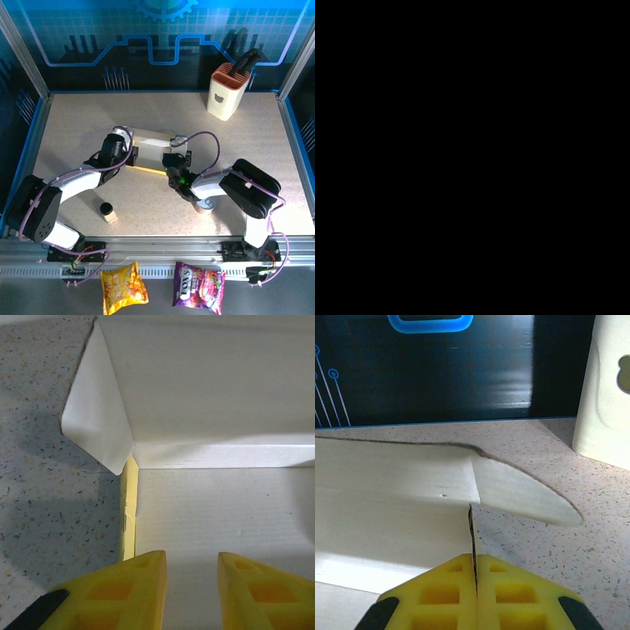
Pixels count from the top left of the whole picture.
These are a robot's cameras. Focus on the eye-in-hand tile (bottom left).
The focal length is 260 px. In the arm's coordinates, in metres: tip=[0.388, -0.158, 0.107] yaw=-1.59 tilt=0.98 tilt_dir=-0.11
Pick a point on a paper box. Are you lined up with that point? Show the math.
Paper box: pixel (241, 512)
Spot straight below the gripper: (173, 587)
Error right in the image ~ 0.052 m
Error up in the image ~ 0.057 m
Image right, in the arm's axes = (cos(yaw), sin(yaw)) = (cos(-1.59), sin(-1.59)) = (-0.019, -1.000)
Image up, in the arm's axes = (-sin(yaw), cos(yaw)) = (1.000, -0.019)
Move = error right * image right + error up * image up = 0.052 * (-0.019, -1.000) + 0.057 * (1.000, -0.019) = (0.056, -0.053) m
Target = tip + move = (0.388, -0.158) + (0.056, -0.053) = (0.444, -0.211) m
Distance to move = sqrt(0.056**2 + (-0.053)**2) = 0.077 m
Lined up (within 0.02 m)? 0.077 >= 0.02, so no
